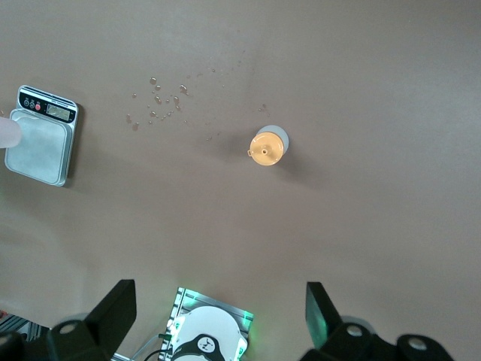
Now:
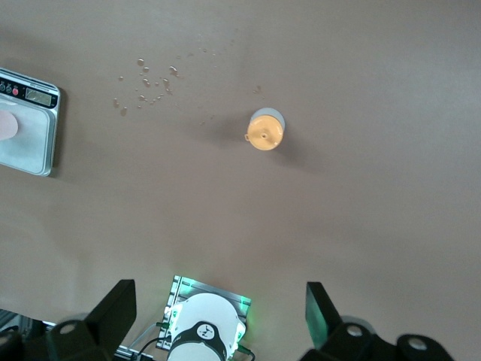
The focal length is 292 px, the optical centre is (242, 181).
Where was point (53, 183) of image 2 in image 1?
[67, 193]
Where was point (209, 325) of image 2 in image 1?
[209, 338]
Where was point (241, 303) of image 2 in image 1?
[244, 318]
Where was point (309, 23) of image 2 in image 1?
[312, 46]
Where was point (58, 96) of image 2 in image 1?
[76, 112]
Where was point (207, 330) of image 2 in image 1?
[207, 343]
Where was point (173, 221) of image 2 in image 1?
[179, 233]
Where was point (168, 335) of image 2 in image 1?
[170, 347]
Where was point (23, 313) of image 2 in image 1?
[32, 320]
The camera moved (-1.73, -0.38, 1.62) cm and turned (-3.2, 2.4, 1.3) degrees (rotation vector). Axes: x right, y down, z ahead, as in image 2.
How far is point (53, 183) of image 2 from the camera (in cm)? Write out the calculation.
In image 1: (67, 193)
Lens distortion: small
Corrected for the turn = (67, 193) rotated by (3.2, -2.4, -1.3) degrees = (50, 181)
Parallax in x = 50 - 53 = -3 px, too small to triangulate
Depth ~ 67.0 cm
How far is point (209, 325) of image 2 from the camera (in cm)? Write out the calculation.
In image 1: (209, 338)
Lens distortion: small
Corrected for the turn = (209, 338) rotated by (3.2, -2.4, -1.3) degrees = (201, 319)
Parallax in x = 201 - 209 = -8 px, too small to triangulate
Depth ~ 61.9 cm
